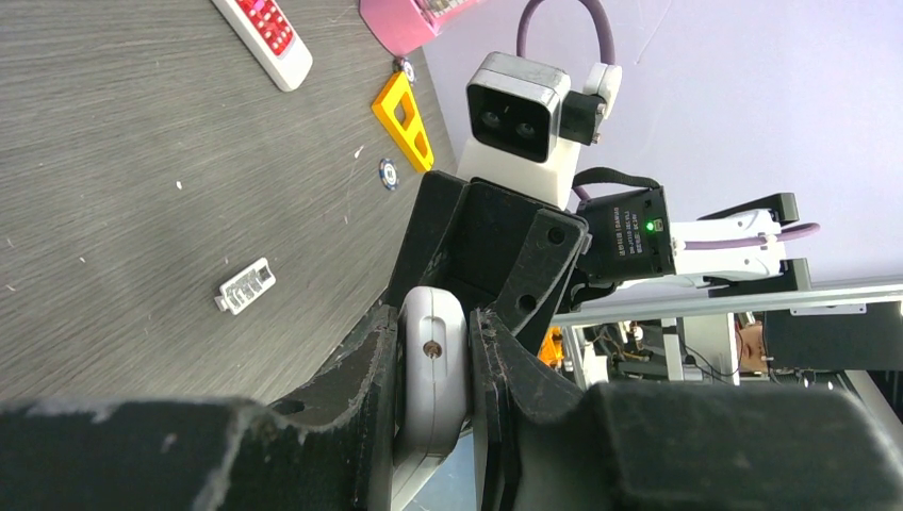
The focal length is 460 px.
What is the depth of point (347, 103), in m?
0.516
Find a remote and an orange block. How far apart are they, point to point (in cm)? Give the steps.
Remote: at (274, 58), depth: about 39.7 cm
Orange block: at (409, 132), depth: about 61.2 cm
Gap across the image: about 9.8 cm
Depth gap = 61.2 - 39.7 = 21.5 cm
Distance = sqrt(gap across the image^2 + depth gap^2) = sqrt(9.8^2 + 21.5^2) = 23.6 cm
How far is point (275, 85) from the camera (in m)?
0.413
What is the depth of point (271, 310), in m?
0.375
